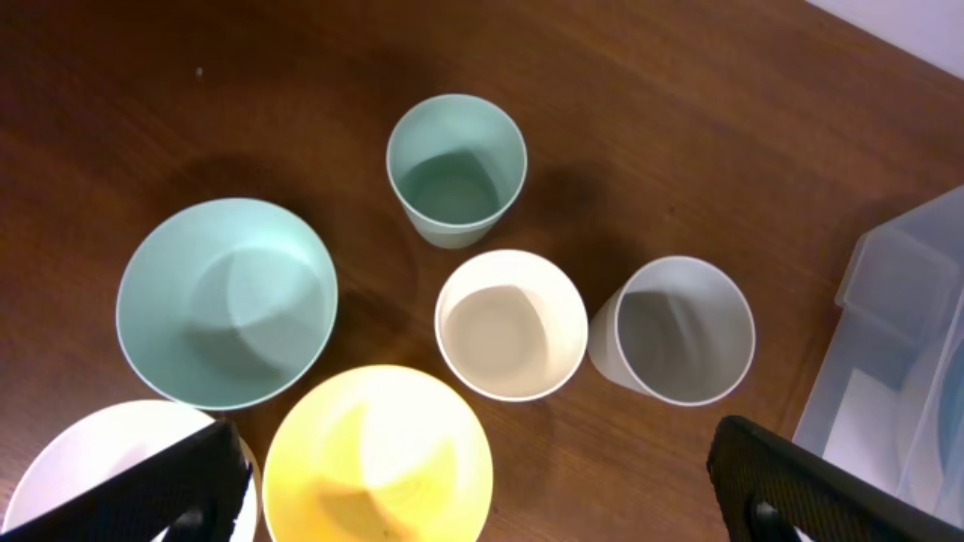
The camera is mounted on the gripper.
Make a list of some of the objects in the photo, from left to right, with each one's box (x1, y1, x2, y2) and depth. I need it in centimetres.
light green cup: [116, 199, 337, 410], 31.6 cm
yellow bowl: [264, 366, 493, 542], 30.3 cm
light green cup: [387, 95, 527, 248], 33.5 cm
gray cup: [589, 256, 755, 406], 32.2 cm

